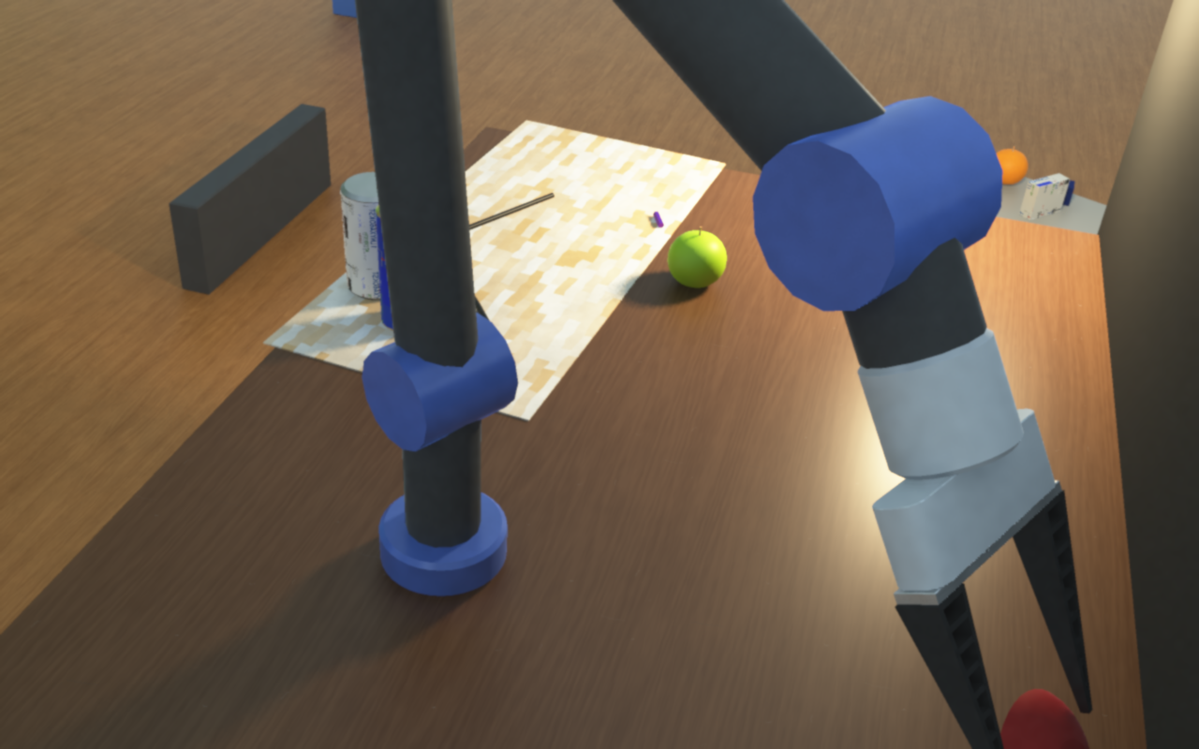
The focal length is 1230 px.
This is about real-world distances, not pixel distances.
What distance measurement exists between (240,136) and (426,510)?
2.759 m

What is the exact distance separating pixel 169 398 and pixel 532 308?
1360mm

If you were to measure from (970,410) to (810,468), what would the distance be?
58.2 centimetres

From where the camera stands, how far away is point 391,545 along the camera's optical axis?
3.131ft

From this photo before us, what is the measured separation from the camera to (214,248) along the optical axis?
272.1 cm

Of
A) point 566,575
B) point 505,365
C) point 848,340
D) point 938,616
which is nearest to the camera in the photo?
point 938,616

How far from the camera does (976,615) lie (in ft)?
3.203

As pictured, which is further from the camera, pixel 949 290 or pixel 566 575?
pixel 566 575

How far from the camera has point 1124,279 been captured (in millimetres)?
1316

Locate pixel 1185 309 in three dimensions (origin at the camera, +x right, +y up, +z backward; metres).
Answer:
(0.493, 0.055, -1.033)

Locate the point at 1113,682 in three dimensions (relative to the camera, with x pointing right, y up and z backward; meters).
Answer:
(0.388, -0.233, -0.926)

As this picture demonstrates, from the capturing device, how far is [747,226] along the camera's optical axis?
4.927 ft

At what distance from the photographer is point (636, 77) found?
3.974 meters

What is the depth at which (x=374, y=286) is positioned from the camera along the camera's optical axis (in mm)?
1295

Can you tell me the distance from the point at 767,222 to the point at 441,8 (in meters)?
0.302

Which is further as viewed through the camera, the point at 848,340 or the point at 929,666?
the point at 848,340

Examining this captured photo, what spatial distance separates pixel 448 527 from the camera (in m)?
0.944

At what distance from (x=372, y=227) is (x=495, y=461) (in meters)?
0.308

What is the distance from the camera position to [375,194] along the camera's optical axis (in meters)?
1.245

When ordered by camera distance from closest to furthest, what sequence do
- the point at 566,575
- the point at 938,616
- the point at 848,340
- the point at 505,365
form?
the point at 938,616
the point at 505,365
the point at 566,575
the point at 848,340

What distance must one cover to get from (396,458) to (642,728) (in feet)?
1.176

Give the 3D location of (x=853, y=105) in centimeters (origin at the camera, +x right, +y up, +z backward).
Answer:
(11.2, 11.9, -54.1)
